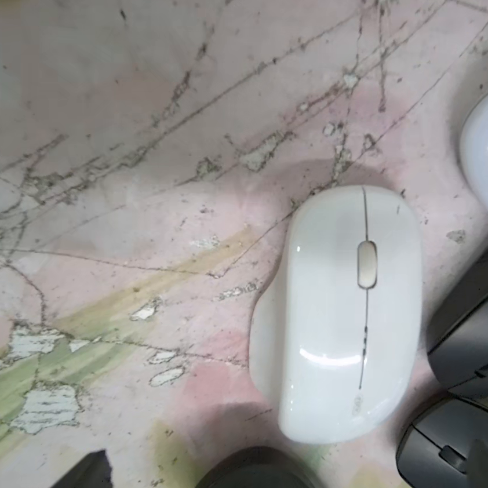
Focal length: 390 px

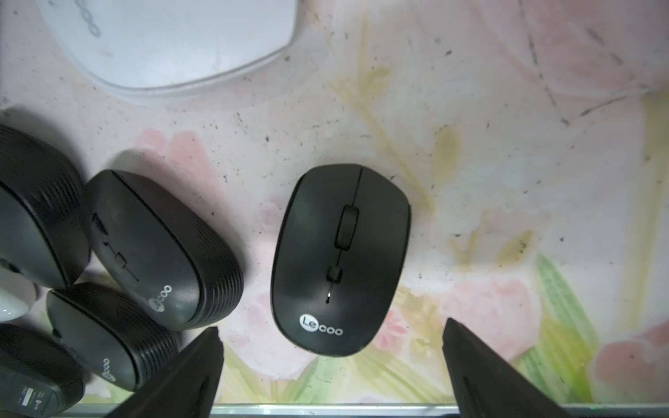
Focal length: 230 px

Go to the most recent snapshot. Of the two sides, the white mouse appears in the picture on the left.
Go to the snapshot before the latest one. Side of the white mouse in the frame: right.
